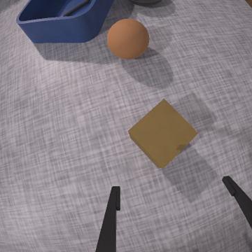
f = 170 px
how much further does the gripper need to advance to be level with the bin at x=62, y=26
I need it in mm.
194
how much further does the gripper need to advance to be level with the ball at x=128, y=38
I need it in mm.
147
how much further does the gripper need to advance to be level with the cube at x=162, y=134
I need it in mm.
69
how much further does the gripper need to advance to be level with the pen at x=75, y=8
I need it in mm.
279
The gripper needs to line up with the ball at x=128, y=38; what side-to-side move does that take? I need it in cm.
2.8 to the left
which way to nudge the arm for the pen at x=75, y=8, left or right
left
